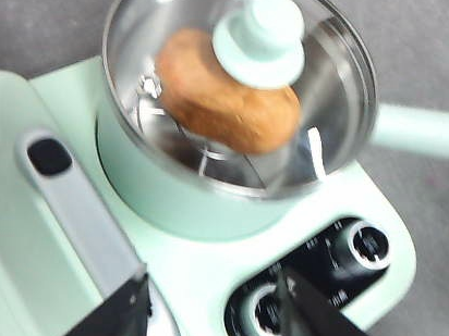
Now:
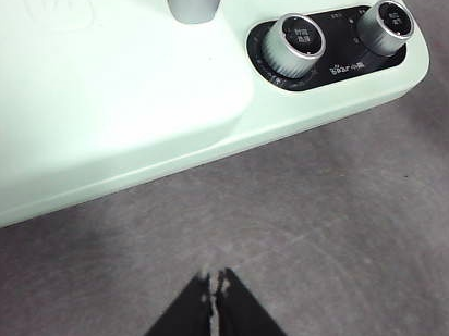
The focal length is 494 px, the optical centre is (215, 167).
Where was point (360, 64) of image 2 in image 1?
[341, 299]
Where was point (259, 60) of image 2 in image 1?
[239, 335]
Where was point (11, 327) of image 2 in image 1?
out of view
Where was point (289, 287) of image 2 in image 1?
out of view
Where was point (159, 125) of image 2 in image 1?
out of view
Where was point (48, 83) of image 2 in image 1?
out of view
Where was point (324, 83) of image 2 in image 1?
out of view
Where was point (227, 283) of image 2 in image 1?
on the gripper
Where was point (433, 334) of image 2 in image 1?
out of view
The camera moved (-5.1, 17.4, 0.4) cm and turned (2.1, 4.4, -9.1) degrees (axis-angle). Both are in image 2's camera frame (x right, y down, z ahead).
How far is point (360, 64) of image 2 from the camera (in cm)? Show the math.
Match in image 1: (341, 299)
Lens distortion: small
Corrected for the turn = (341, 299) rotated by (-2.1, -4.4, 9.1) degrees = (279, 332)
Shift in y = 332 − 64 = 268 px
Pixels from centre = 332 − 167 = 165 px
Depth = (focal length × move down − pixels from centre × move ahead) / shift = (494 × 17.4 − 165 × 0.4) / 268 = (8595.6 − 66) / 268 = 8529.6 / 268 = 31.8 cm
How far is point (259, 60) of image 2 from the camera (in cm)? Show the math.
Match in image 1: (239, 335)
Lens distortion: small
Corrected for the turn = (239, 335) rotated by (-2.1, -4.4, 9.1) degrees = (173, 354)
Shift in y = 354 − 60 = 294 px
Pixels from centre = 354 − 167 = 187 px
Depth = (focal length × move down − pixels from centre × move ahead) / shift = (494 × 17.4 − 187 × 0.4) / 294 = (8595.6 − 74.8) / 294 = 8520.8 / 294 = 29.0 cm
